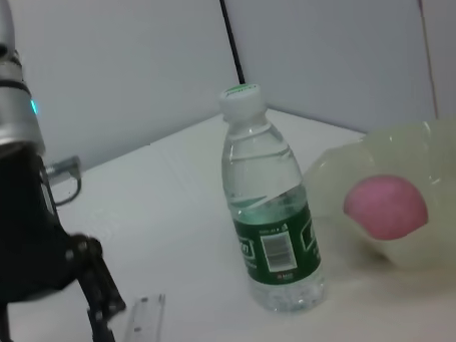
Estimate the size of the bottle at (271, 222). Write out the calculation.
True size ≈ 18.4 cm
Endpoints: (238, 86), (294, 311)
Apparent size = √((294 − 238)² + (311 − 86)²) = 232 px
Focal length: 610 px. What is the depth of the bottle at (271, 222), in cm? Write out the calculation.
Depth = focal length × true size / apparent size = 610 × 18.4 / 232 = 48.4 cm
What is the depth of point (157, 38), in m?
0.94
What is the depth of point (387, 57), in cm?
67.1
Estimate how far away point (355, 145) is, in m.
0.61
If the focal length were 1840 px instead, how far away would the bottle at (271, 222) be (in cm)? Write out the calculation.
Depth = focal length × true size / apparent size = 1840 × 18.4 / 232 = 145.9 cm
